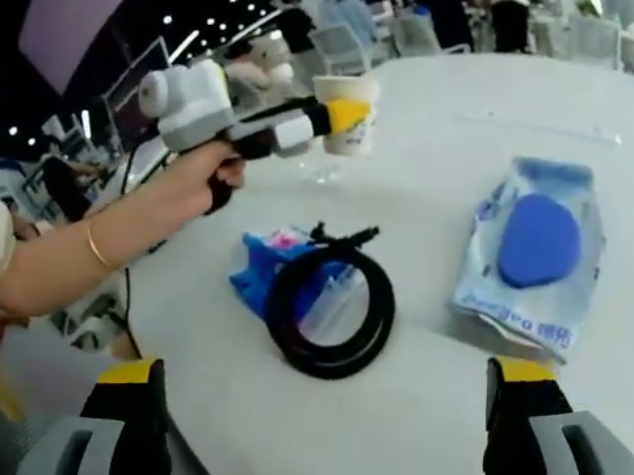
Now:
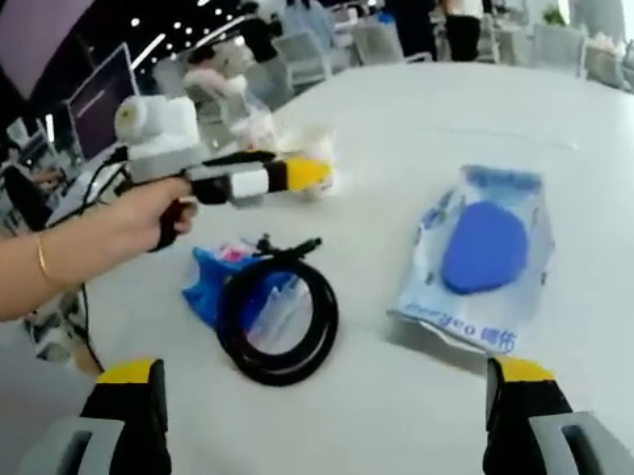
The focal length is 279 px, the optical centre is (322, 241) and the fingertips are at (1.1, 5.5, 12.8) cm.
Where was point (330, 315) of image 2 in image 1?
[386, 306]
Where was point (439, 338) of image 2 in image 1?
[498, 332]
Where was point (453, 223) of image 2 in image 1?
[507, 215]
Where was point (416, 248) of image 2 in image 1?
[472, 240]
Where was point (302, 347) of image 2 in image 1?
[356, 339]
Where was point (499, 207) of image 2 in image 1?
[551, 200]
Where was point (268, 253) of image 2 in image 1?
[323, 242]
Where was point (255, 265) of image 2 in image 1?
[309, 254]
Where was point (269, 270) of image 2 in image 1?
[324, 260]
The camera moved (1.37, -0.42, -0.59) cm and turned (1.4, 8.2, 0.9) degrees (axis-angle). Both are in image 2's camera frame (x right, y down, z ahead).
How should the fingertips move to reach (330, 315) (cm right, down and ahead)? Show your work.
Match in image 1: (386, 306)
Lens distortion: too large to triangulate
Depth by eye ≈ 20.4 cm
Right of the camera = (x − centre x) × depth ÷ focal length = (330 − 322) × 20.4 ÷ 279 = 0.6 cm
Down from the camera = (y − centre y) × depth ÷ focal length = (315 − 241) × 20.4 ÷ 279 = 5.4 cm
From the fingertips = (right, down, depth) − fingertips = (0.6, 5.4, 20.4) − (1.1, 5.5, 12.8) = (-0.5, -0.1, 7.6) cm
Is that point where the fingertips would close? no
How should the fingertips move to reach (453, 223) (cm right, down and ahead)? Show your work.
Match in image 1: (507, 215)
Lens distortion: too large to triangulate
Depth by eye ≈ 25.0 cm
Right of the camera ≈ 12.7 cm
Down from the camera ≈ -1.8 cm
From the fingertips = (right, down, depth) − fingertips = (12.7, -1.8, 25.0) − (1.1, 5.5, 12.8) = (11.6, -7.3, 12.2) cm
Is that point where the fingertips would close? no
